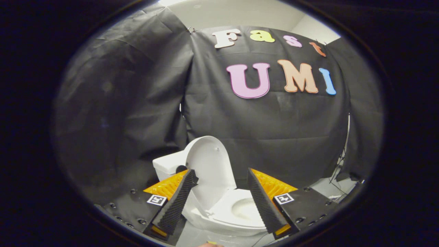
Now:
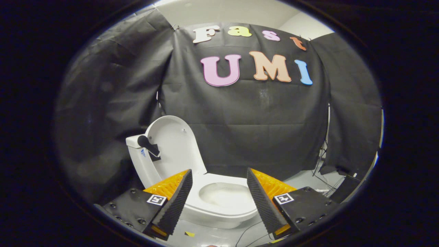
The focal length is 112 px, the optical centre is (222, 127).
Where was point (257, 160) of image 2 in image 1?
[283, 173]
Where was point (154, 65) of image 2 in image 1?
[175, 73]
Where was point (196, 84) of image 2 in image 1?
[223, 95]
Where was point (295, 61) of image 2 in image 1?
[319, 69]
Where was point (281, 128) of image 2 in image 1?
[308, 141]
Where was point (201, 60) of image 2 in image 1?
[227, 68]
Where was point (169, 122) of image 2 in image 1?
[204, 143]
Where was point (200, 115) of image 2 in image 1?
[229, 128]
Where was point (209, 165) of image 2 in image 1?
[237, 179]
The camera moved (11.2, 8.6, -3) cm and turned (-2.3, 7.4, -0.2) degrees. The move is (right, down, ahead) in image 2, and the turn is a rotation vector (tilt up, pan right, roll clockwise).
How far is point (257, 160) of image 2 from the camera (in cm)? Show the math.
Match in image 1: (283, 173)
Lens distortion: too large to triangulate
Depth by eye ≈ 83.3 cm
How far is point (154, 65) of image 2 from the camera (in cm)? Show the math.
Match in image 1: (175, 73)
Lens distortion: too large to triangulate
Depth by eye ≈ 60.0 cm
